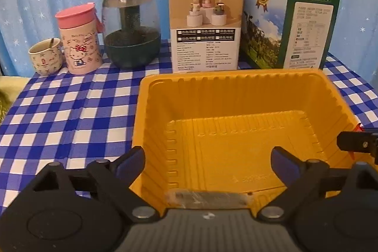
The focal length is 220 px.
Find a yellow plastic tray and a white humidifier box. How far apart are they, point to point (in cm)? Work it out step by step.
Yellow plastic tray: pixel (228, 75), depth: about 29.2 cm
White humidifier box: pixel (203, 27), depth: about 38.4 cm
Difference in the image plane: about 10.3 cm
Depth difference = 38.4 - 29.2 = 9.2 cm
Total distance = sqrt(difference in the image plane^2 + depth difference^2) = sqrt(10.3^2 + 9.2^2) = 13.8 cm
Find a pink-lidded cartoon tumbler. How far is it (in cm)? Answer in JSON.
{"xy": [79, 42], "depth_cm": 38.4}
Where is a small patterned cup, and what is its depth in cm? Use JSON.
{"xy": [45, 55], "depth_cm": 37.7}
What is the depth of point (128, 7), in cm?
37.3
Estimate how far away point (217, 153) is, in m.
0.28
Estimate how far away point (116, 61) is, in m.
0.42
